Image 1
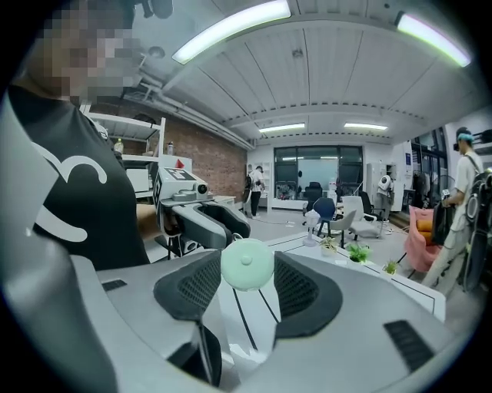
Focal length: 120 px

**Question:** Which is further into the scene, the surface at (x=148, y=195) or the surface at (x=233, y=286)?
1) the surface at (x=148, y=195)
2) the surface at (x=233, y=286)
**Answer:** 1

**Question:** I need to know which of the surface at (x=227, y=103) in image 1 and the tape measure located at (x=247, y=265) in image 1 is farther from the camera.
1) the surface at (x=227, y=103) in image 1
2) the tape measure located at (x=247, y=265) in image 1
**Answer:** 1

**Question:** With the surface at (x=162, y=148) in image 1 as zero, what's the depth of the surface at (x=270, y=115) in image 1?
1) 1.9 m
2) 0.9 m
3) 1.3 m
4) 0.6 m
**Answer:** 3

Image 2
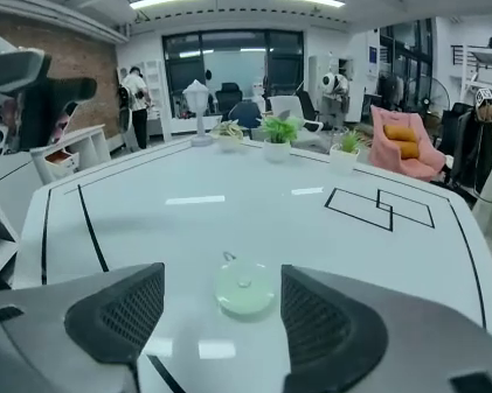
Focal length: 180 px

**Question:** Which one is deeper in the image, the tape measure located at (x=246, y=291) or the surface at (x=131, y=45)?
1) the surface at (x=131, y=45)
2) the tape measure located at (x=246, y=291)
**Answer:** 1

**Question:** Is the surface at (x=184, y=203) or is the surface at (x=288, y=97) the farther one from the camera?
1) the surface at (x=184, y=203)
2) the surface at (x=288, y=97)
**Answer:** 2

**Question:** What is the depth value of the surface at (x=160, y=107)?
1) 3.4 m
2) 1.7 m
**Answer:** 1

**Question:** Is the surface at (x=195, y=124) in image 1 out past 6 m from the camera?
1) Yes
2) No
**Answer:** 2

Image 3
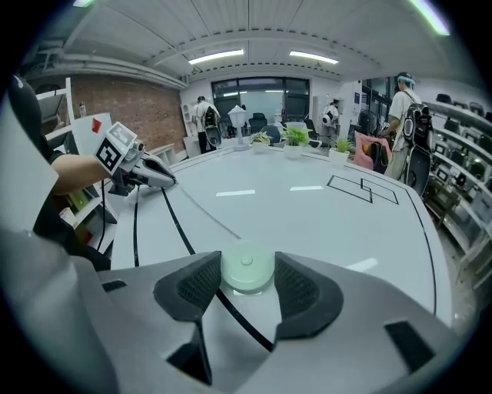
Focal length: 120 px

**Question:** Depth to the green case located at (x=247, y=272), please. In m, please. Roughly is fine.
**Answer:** 0.1 m

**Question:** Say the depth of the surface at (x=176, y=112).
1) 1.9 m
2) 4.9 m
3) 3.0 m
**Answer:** 3

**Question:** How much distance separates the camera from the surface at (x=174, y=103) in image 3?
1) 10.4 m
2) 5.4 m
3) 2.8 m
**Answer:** 3

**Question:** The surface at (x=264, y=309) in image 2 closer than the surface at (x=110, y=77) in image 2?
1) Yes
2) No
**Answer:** 1

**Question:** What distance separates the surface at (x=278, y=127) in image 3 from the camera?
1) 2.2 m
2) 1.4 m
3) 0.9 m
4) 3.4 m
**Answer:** 4

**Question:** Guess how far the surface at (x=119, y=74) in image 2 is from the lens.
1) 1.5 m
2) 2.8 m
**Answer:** 2

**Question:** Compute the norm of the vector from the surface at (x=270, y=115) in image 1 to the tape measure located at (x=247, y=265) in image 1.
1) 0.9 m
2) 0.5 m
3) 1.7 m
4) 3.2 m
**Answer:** 4

